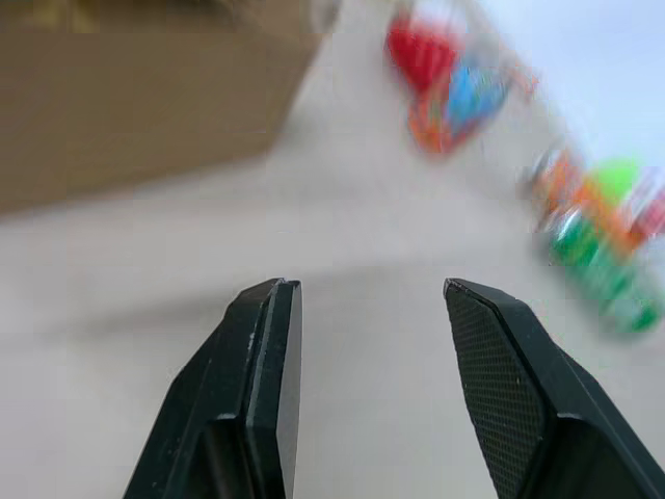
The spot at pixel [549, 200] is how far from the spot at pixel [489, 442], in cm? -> Around 41.9 cm.
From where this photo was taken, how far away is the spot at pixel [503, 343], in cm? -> Around 7.0 cm.
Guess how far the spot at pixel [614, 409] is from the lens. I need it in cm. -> Around 6.1 cm.
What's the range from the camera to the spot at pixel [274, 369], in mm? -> Around 63 mm.
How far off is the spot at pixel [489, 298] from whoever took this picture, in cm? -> Around 7.9 cm.
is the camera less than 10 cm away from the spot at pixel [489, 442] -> Yes.
